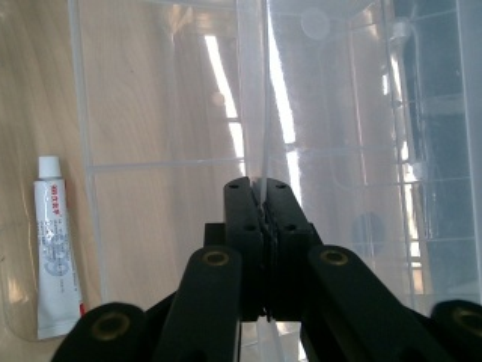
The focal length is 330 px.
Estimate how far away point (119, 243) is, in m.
0.270
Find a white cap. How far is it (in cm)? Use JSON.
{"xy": [48, 162], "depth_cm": 23.7}
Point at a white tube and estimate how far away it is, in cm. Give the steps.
Position in the image: (59, 311)
Opposite edges: (57, 158), (61, 333)
Size in the image = √((61 − 57)² + (333 − 158)²) = 175 px
Real size ≈ 13.1 cm
Depth = focal length × real size ÷ size in the image = 330 × 13.1 ÷ 175 = 24.7 cm
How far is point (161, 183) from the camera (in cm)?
28.3
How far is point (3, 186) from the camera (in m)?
0.244
